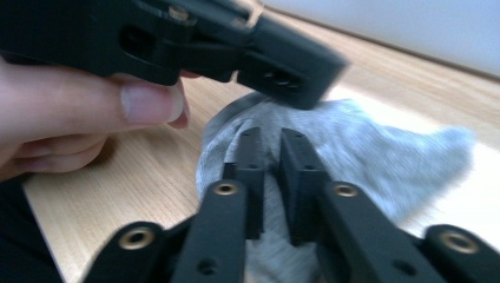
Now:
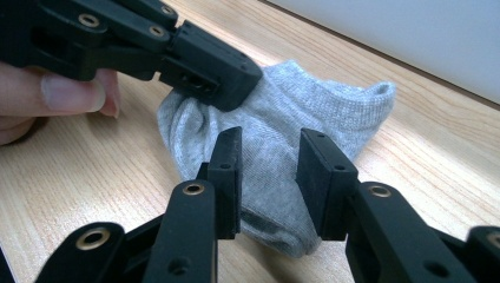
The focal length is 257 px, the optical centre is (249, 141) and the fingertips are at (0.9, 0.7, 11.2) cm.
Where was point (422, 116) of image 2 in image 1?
[462, 112]
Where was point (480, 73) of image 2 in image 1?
out of view
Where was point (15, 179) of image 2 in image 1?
[67, 204]
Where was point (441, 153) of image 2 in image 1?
[490, 151]
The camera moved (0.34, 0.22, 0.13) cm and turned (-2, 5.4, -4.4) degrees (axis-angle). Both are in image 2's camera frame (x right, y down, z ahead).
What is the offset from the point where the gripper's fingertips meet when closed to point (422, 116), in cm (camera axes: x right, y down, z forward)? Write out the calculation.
Match in image 1: (462, 112)
Lens distortion: small
With the camera's turn undone = (462, 112) rotated by (2, -5.4, 4.4) degrees = (426, 120)
Disparity in x = 426 - 422 = 4 px, too small to triangulate
Estimated depth: about 13.4 cm
Right of the camera = (x - centre x) * depth / focal length = (422 - 249) * 13.4 / 257 = 9.0 cm
Down from the camera = (y - centre y) * depth / focal length = (116 - 141) * 13.4 / 257 = -1.3 cm
Offset = (right, down, depth) - fingertips = (9.0, -1.3, 13.4) - (0.9, 0.7, 11.2) = (8.1, -2.0, 2.2) cm
If I closed now, would that point be between the fingertips? no
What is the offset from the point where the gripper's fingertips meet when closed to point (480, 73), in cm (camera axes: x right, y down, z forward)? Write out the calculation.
Match in image 1: out of view, so can't triangulate
Estimated depth: about 12.7 cm
Right of the camera = (x - centre x) * depth / focal length = (480 - 249) * 12.7 / 257 = 11.4 cm
Down from the camera = (y - centre y) * depth / focal length = (73 - 141) * 12.7 / 257 = -3.4 cm
Offset = (right, down, depth) - fingertips = (11.4, -3.4, 12.7) - (0.9, 0.7, 11.2) = (10.5, -4.1, 1.5) cm
If I closed now, would that point be between the fingertips? no
